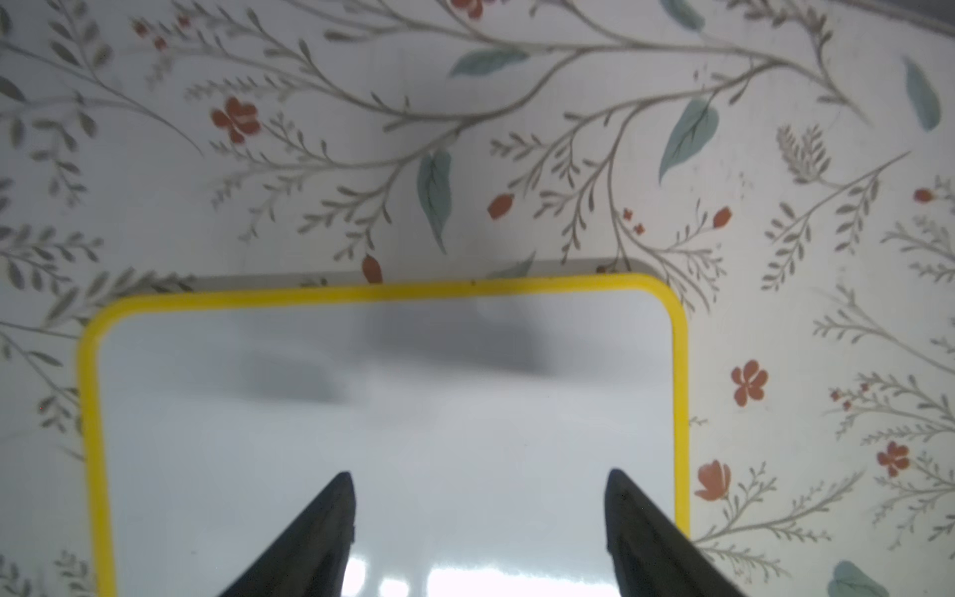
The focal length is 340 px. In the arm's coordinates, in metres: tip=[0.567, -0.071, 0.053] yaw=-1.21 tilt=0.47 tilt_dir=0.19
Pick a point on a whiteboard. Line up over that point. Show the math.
Whiteboard: pixel (479, 396)
Spot straight below the gripper: (469, 440)
Error right in the image ≈ 0.004 m
Error up in the image ≈ 0.016 m
Image right, in the arm's axes = (cos(yaw), sin(yaw)) = (cos(-1.21), sin(-1.21)) = (0.353, -0.936)
Image up, in the arm's axes = (-sin(yaw), cos(yaw)) = (0.936, 0.353)
Move = error right × image right + error up × image up = 0.004 × (0.353, -0.936) + 0.016 × (0.936, 0.353) = (0.016, 0.002) m
Goal = tip + move = (0.567, -0.071) + (0.016, 0.002) = (0.583, -0.069) m
Distance to move = √(0.016² + 0.002²) = 0.016 m
Lined up before moving (within 0.02 m)? 0.016 < 0.02, so yes
